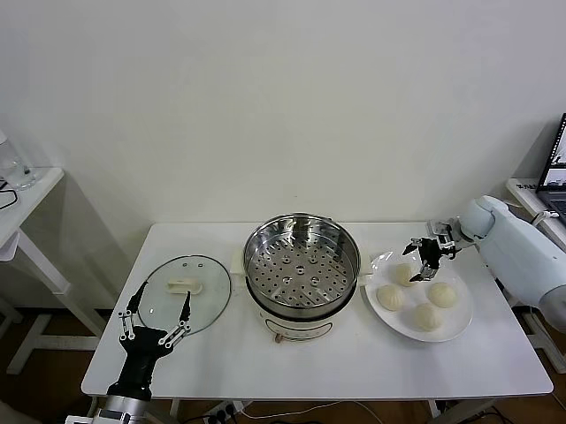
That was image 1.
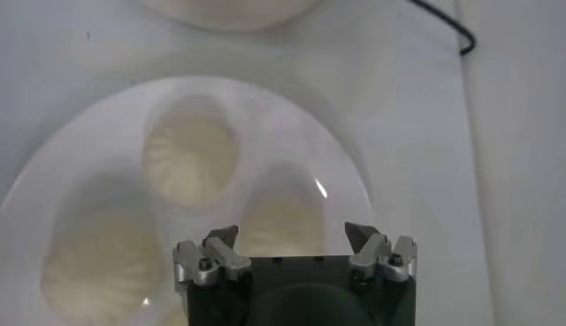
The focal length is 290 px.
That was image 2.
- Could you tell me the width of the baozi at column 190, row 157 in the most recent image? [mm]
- 84 mm wide.
